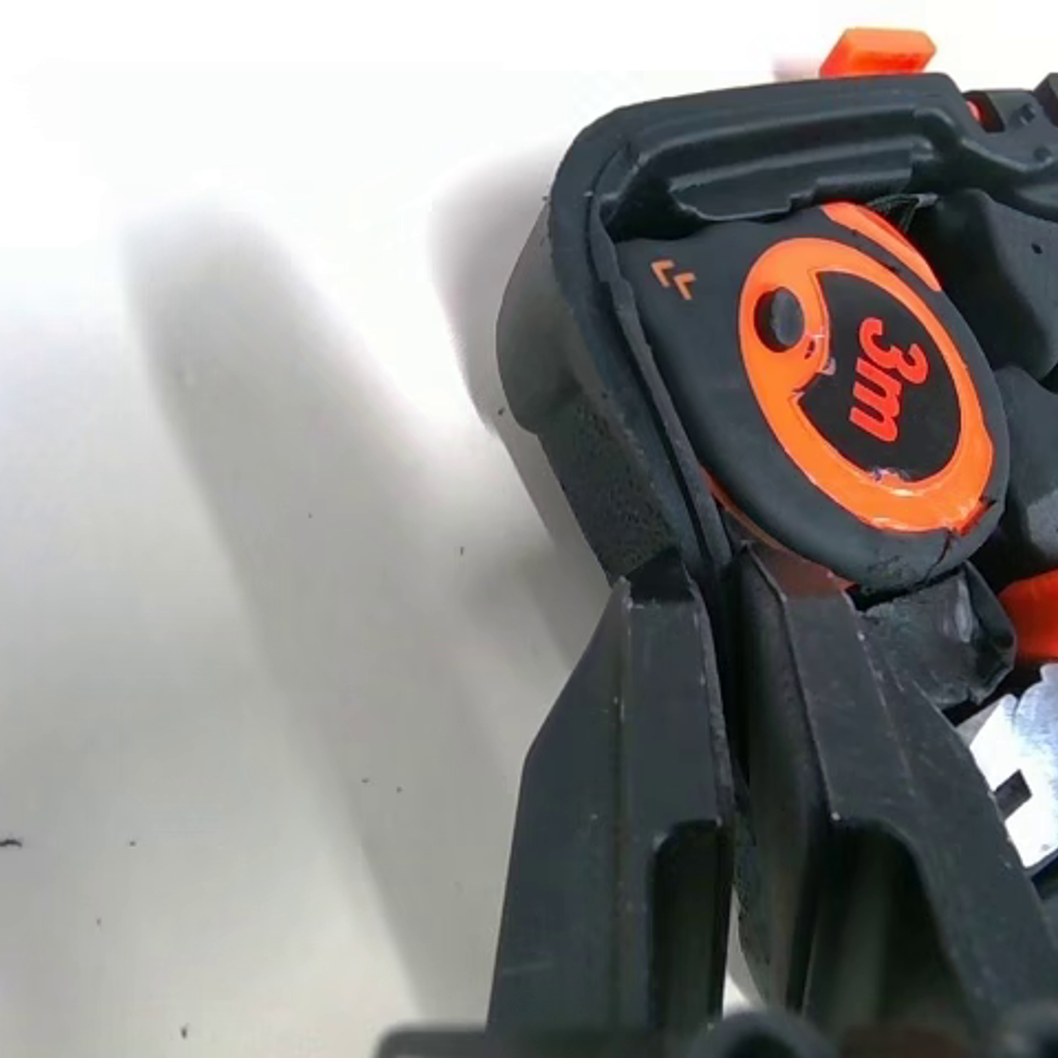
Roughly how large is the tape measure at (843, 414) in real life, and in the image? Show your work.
True size: about 5.3 cm
Edge pixels: (761, 223), (916, 583)
Size in the image = sqrt((916 - 761)^2 + (583 - 223)^2) = 392 px
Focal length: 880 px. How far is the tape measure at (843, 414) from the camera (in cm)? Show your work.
Depth = focal length * true size / size in the image = 880 * 5.3 / 392 = 11.9 cm
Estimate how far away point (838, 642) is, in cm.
7.3
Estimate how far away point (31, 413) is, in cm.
10.5
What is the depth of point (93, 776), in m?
0.097
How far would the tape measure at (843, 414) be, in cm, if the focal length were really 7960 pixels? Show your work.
Depth = focal length * true size / size in the image = 7960 * 5.3 / 392 = 107.6 cm
